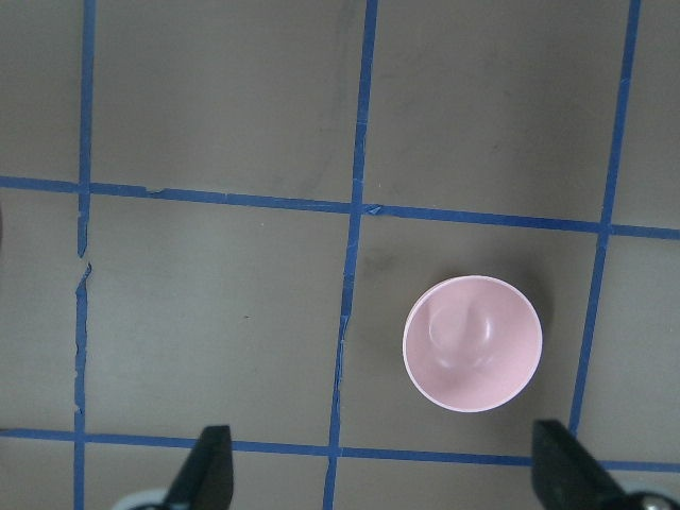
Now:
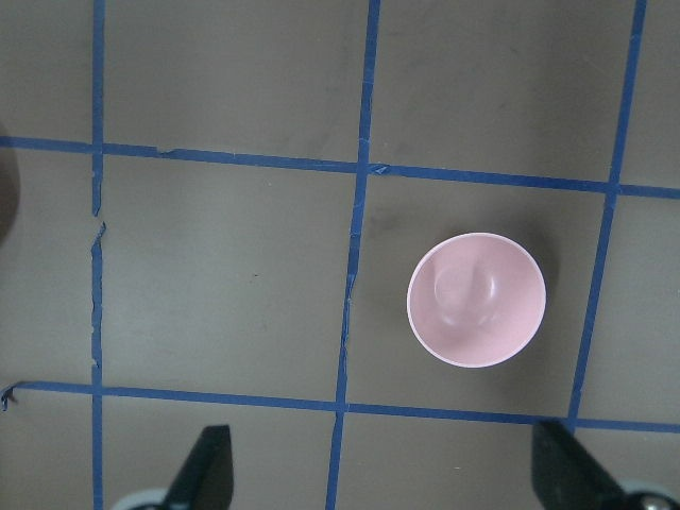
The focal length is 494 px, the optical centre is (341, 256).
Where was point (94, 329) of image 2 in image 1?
[77, 374]
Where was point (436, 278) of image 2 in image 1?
[430, 319]
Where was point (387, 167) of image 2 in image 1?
[381, 207]
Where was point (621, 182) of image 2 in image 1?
[612, 222]
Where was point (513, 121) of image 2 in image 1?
[506, 162]
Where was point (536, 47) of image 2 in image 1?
[528, 90]
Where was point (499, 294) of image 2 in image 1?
[495, 336]
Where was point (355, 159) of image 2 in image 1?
[349, 200]
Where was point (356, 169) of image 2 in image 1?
[350, 209]
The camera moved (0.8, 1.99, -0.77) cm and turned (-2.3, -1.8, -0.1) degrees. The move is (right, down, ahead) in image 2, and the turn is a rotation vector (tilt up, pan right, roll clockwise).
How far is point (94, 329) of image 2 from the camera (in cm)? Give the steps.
Match in image 1: (77, 374)
Lens distortion: small
Corrected for the turn = (77, 374) rotated by (2.3, 1.8, 0.1) degrees = (99, 351)
Disparity in y = 351 - 329 = 22 px
Pixels from centre = 351 - 256 = 95 px
Depth = (focal length × move down - pixels from centre × move ahead) / disparity = (494 × 1.99 - 95 × (-0.77)) / 22 = (983.06 - (-73.15)) / 22 = 1056.21 / 22 = 48.0 cm
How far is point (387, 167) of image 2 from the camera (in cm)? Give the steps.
Match in image 1: (381, 207)
Lens distortion: small
Corrected for the turn = (381, 207) rotated by (2.3, 1.8, 0.1) degrees = (397, 187)
Disparity in y = 187 - 167 = 20 px
Pixels from centre = 187 - 256 = -69 px
Depth = (focal length × move down - pixels from centre × move ahead) / disparity = (494 × 1.99 - (-69) × (-0.77)) / 20 = (983.06 - 53.13) / 20 = 929.93 / 20 = 46.5 cm
